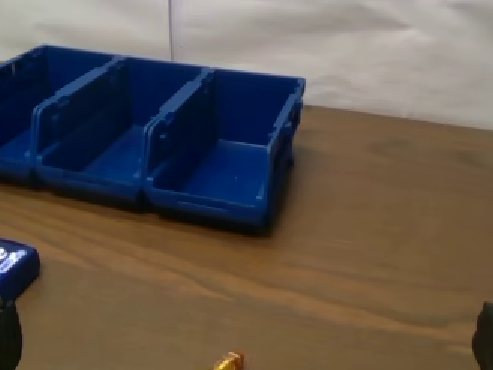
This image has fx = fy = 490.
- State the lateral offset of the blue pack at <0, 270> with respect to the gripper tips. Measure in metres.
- 0.164 metres to the left
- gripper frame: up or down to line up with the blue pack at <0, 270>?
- down
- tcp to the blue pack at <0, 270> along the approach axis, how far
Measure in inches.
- 6.4 inches
